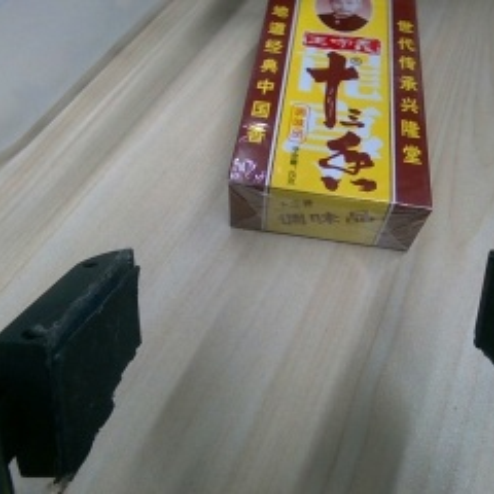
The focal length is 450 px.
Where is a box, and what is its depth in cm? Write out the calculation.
Position in the image: (328, 163)
Edge pixels: (241, 124), (425, 124)
Apparent size = 425 - 241 = 184 px
Physical size: about 5.8 cm
Distance from the camera = focal length * physical size / apparent size = 450 * 5.8 / 184 = 14.2 cm
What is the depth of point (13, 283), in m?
0.135
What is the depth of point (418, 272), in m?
0.144
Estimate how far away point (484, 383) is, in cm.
12.7
